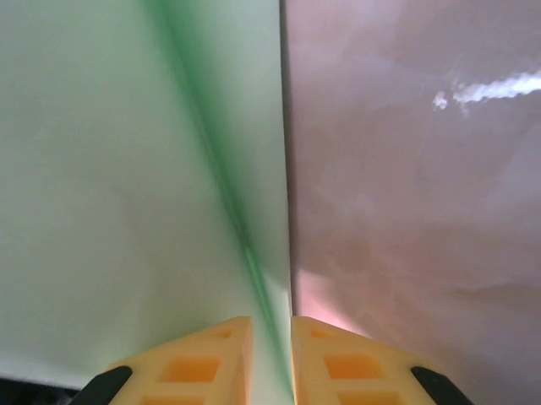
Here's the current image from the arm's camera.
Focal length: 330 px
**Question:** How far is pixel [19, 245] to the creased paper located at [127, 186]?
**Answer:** 2.3 cm.

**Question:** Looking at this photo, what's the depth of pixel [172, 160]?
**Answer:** 8.2 cm.

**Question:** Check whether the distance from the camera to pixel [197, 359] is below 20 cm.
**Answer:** Yes.

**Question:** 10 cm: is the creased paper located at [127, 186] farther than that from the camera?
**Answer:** No.

